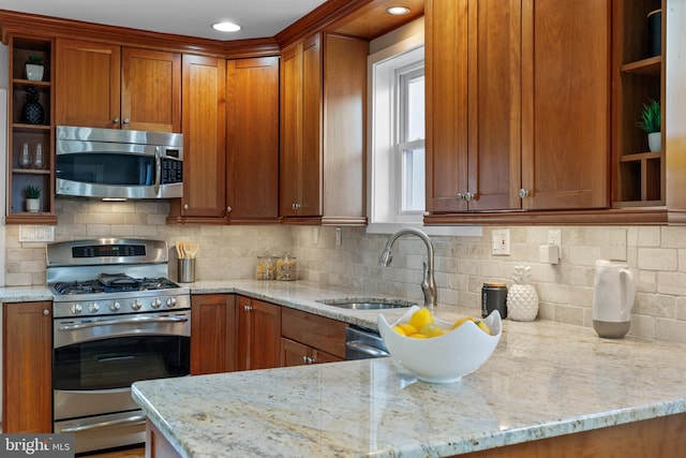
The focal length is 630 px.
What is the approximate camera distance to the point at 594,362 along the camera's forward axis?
1.84m

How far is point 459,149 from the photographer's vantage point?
260 centimetres

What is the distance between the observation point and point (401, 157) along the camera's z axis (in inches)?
145

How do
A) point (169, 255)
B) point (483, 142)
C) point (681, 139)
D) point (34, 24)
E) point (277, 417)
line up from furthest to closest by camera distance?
point (169, 255)
point (34, 24)
point (483, 142)
point (681, 139)
point (277, 417)

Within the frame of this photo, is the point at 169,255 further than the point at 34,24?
Yes

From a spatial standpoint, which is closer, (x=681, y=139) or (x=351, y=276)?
(x=681, y=139)

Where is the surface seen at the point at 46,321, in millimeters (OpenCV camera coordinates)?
(-1642, 511, 3508)

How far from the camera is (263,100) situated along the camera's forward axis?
168 inches

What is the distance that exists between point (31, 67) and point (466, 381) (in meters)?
3.43

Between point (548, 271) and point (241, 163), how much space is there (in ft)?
7.65

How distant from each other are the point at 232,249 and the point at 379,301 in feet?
5.21

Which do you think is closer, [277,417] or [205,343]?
[277,417]

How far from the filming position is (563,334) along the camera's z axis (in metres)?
2.31

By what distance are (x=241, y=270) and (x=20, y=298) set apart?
1602 millimetres

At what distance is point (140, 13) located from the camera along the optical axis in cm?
370

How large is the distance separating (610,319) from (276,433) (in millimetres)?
1415

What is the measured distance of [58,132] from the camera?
3.79 meters

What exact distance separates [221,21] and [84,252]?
5.64 ft

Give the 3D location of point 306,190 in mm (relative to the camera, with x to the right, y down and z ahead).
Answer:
(-227, -236, 3879)

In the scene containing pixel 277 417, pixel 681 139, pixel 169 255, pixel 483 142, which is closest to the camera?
pixel 277 417

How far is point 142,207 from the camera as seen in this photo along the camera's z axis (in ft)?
14.3

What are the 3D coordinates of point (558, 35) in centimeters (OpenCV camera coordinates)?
(73, -65, 214)

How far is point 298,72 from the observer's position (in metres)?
3.97
